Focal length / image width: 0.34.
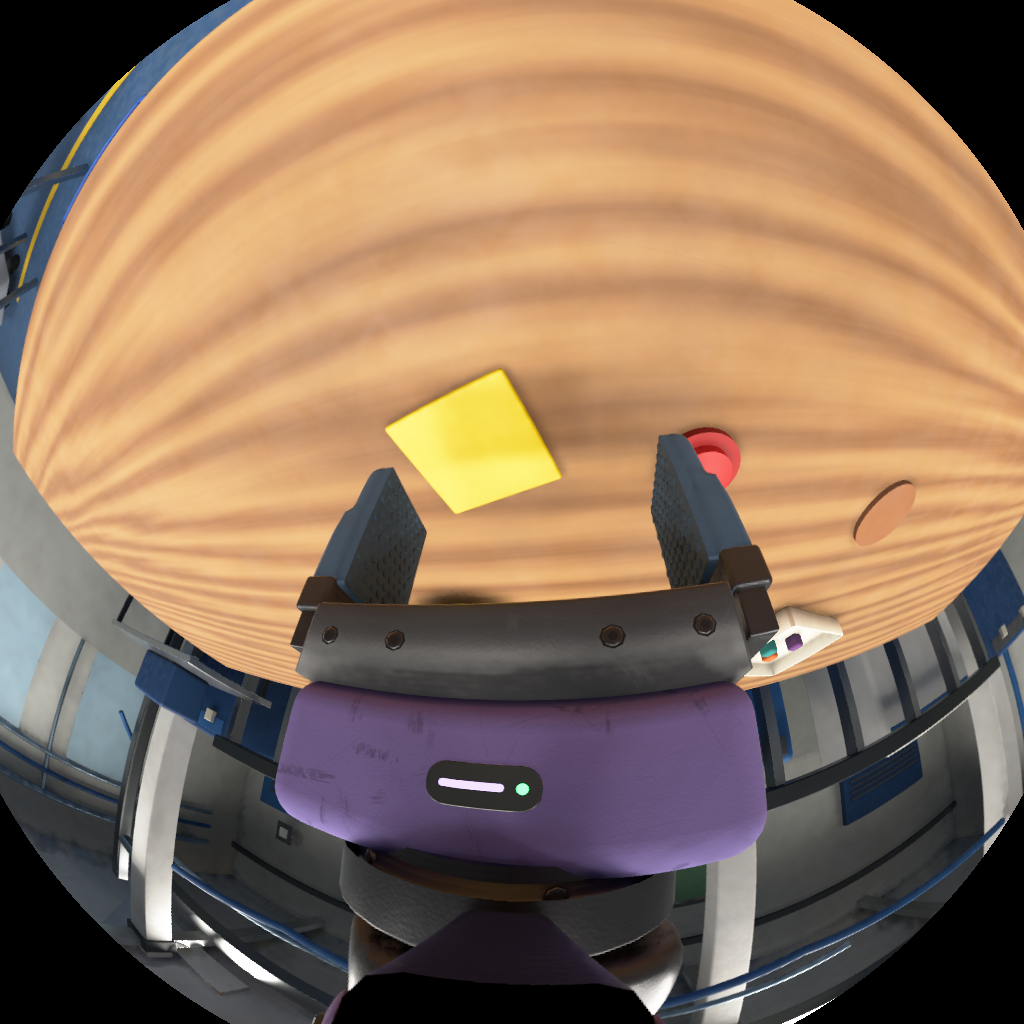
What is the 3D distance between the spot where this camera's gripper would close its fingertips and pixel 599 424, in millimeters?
62

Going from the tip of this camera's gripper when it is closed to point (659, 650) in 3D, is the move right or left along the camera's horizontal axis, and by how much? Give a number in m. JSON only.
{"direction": "right", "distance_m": 0.020}

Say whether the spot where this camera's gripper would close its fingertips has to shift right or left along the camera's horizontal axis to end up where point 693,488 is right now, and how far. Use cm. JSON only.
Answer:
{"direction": "right", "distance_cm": 4.5}

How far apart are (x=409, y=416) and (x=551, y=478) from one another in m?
0.081

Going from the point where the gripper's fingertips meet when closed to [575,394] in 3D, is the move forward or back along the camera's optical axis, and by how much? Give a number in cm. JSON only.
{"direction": "forward", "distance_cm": 2.5}

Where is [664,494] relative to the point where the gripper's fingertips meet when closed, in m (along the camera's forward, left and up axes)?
(-0.023, -0.044, -0.003)

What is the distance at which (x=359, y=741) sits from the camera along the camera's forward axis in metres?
0.051

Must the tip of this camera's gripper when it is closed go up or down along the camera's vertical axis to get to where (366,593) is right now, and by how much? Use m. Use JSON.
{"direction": "down", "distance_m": 0.034}

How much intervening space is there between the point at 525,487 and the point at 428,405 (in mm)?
69

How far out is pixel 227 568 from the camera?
306mm

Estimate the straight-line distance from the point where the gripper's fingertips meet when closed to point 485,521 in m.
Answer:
0.094

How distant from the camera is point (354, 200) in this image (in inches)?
3.59

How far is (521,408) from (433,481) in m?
0.068

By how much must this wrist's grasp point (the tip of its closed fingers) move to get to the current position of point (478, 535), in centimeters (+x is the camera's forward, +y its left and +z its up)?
(10.1, 2.8, -2.4)

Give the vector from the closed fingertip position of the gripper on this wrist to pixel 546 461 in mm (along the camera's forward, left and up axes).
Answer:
(49, -12, 17)

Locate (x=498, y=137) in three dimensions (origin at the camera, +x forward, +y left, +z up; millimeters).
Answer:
(75, 5, 135)

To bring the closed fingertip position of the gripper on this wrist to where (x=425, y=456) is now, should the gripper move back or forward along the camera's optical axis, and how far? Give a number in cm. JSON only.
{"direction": "forward", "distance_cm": 5.1}

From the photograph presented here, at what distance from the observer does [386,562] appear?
0.114m

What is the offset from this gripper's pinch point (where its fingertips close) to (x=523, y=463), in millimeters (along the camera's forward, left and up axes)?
(51, 0, 17)

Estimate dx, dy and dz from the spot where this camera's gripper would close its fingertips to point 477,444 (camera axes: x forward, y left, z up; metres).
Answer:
(0.044, 0.023, 0.025)
